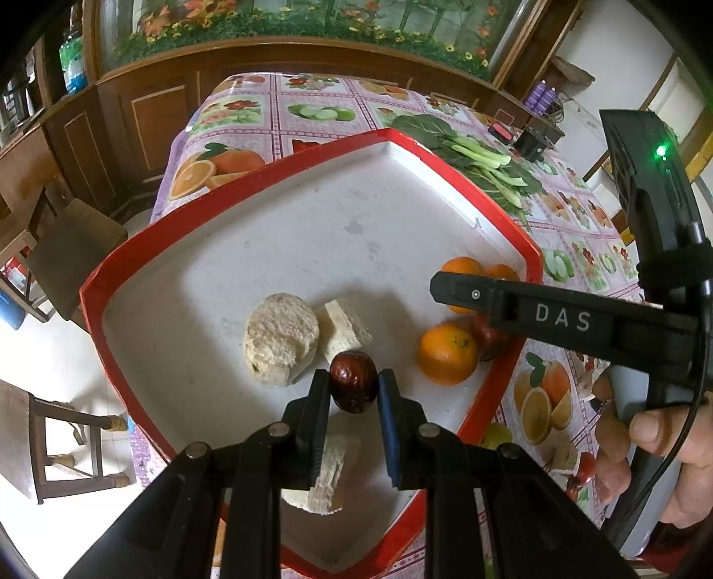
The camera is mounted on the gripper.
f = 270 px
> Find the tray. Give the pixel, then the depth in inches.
column 134, row 263, 4.7 inches
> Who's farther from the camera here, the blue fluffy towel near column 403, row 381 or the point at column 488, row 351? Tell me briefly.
I'd need a view that shows the blue fluffy towel, and this one doesn't.
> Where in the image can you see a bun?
column 281, row 339
